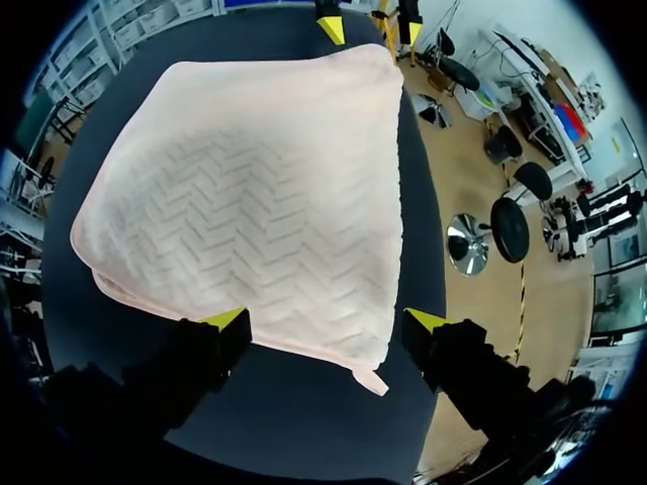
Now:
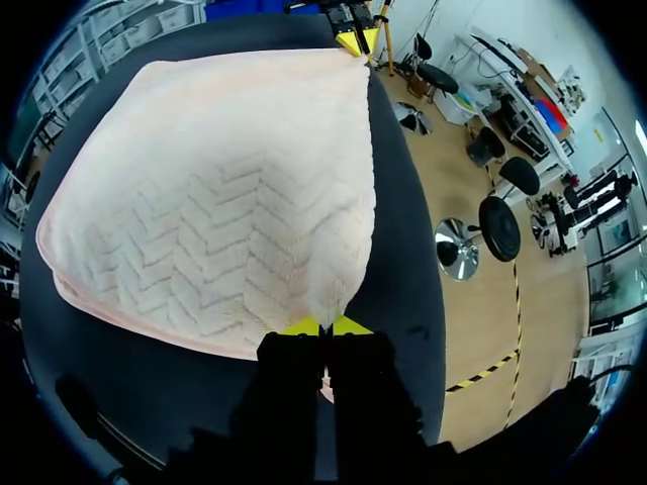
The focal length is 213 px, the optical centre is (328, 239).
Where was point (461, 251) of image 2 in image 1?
[471, 247]
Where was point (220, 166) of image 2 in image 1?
[270, 183]
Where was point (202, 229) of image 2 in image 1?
[258, 241]
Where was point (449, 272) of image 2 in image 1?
[458, 266]
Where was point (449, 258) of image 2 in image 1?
[459, 252]
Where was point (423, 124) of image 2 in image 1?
[442, 118]
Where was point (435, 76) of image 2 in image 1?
[456, 72]
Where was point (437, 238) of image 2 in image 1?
[449, 233]
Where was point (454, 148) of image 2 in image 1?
[472, 143]
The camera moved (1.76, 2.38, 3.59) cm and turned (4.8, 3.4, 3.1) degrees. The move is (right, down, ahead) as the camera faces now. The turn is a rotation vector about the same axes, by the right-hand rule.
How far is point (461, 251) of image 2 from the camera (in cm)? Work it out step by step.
In image 1: (471, 247)
Lens distortion: too large to triangulate
Depth ≈ 105.1 cm
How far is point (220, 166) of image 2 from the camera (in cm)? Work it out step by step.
In image 1: (270, 183)
Lens distortion: too large to triangulate
Depth ≈ 13.4 cm
